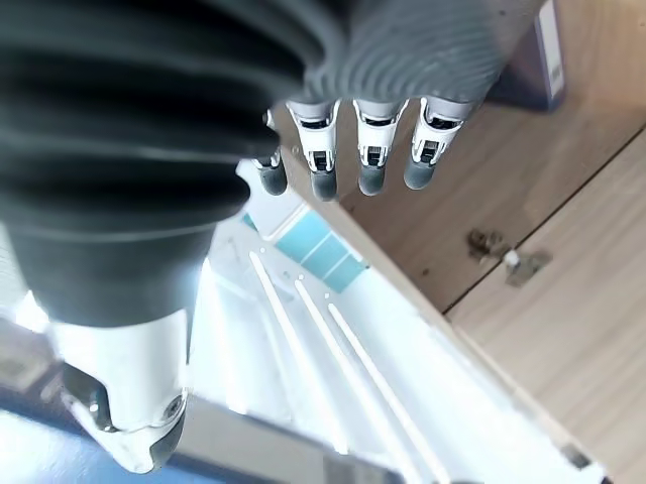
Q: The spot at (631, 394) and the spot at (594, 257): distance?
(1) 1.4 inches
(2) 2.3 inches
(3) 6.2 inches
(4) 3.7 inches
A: (3)
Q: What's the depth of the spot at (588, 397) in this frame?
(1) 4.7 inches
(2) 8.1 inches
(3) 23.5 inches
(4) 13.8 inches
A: (4)
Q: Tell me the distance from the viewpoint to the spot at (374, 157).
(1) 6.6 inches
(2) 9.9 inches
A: (1)
